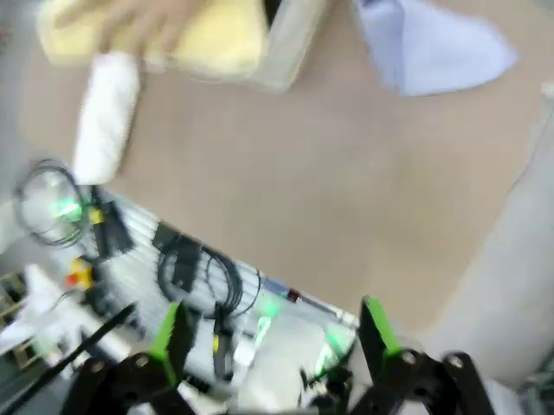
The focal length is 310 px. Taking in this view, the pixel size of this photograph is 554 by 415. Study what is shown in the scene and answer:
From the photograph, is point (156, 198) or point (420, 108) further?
point (156, 198)

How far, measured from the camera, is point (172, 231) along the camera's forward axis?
733 mm

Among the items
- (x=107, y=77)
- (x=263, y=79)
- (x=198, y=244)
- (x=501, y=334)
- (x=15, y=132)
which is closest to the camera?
(x=263, y=79)

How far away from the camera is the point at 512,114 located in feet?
1.125

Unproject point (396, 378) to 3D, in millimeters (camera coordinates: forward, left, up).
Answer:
(92, -41, -56)

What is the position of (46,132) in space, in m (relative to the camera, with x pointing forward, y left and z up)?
(0.639, 0.601, 0.214)

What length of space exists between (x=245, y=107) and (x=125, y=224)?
21.09 inches

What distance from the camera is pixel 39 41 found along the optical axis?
1.943 ft

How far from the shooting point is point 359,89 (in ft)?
1.339

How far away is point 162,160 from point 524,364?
2.070 meters

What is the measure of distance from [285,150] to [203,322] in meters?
0.543

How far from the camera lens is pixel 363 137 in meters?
0.424

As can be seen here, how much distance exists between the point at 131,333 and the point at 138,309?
0.416 ft

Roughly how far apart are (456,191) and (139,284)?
32.70 inches

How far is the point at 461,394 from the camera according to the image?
0.078 meters

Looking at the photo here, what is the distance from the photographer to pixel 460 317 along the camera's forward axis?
1346mm

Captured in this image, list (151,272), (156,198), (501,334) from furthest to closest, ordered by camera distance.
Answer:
1. (501,334)
2. (151,272)
3. (156,198)

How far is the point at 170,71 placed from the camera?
49.2cm

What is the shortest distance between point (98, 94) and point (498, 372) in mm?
2155

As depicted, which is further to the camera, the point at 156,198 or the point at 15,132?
the point at 15,132

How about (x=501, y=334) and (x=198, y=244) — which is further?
(x=501, y=334)

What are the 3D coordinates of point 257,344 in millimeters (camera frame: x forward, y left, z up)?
(626, 42, -275)

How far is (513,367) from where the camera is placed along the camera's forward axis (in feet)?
4.266
